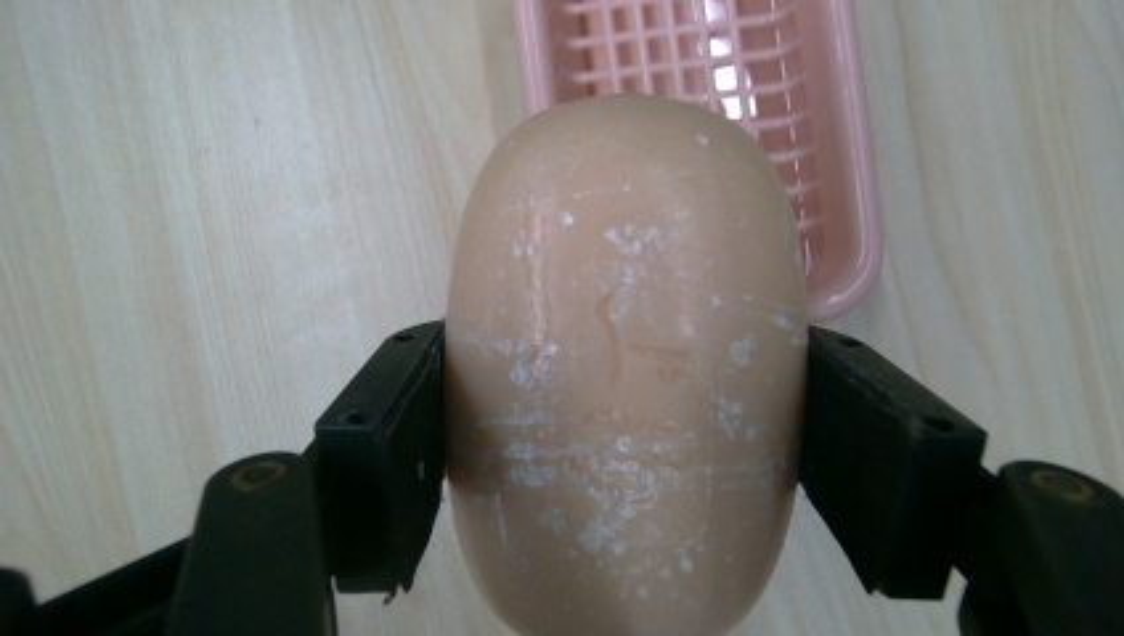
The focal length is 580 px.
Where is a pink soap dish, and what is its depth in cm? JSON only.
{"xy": [754, 59], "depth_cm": 15.9}
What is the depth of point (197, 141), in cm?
17.6
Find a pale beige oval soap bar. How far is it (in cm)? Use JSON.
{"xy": [626, 335], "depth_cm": 7.0}
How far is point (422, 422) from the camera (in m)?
0.07
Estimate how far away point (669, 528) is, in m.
0.07
